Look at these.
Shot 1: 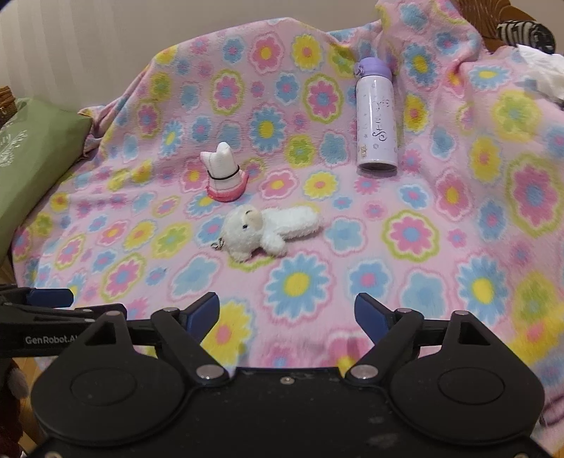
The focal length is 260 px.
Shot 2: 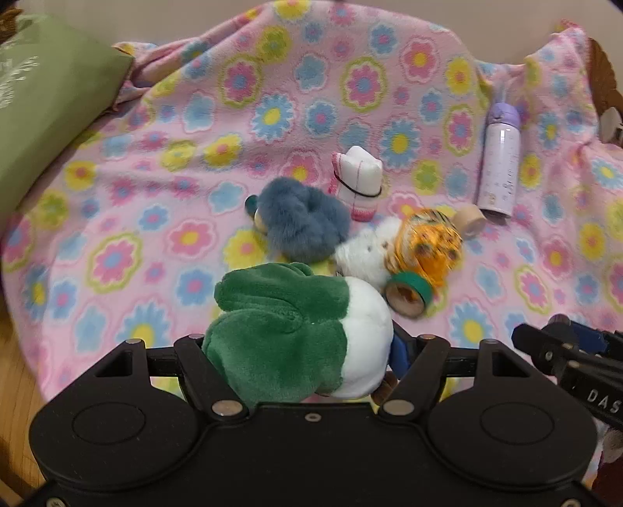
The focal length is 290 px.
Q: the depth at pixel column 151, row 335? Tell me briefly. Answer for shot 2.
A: Pixel column 151, row 335 sits 9.0 in from the camera.
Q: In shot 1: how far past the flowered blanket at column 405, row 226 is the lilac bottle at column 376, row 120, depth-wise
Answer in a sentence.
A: The range offset of the lilac bottle at column 376, row 120 beyond the flowered blanket at column 405, row 226 is 2.4 in.
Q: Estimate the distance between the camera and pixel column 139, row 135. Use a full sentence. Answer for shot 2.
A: The distance from the camera to pixel column 139, row 135 comes out to 13.5 in.
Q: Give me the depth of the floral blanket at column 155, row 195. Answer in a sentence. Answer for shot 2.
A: The camera sees the floral blanket at column 155, row 195 at a depth of 13.2 in.
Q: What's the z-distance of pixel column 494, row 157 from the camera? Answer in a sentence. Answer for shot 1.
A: Pixel column 494, row 157 lies at roughly 7.9 in from the camera.
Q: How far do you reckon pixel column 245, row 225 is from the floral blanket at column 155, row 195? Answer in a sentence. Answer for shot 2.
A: The actual distance between pixel column 245, row 225 and the floral blanket at column 155, row 195 is close to 5.3 in.
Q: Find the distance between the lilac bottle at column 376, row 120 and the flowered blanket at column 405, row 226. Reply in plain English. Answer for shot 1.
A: Straight-line distance, the lilac bottle at column 376, row 120 to the flowered blanket at column 405, row 226: 6.6 in.
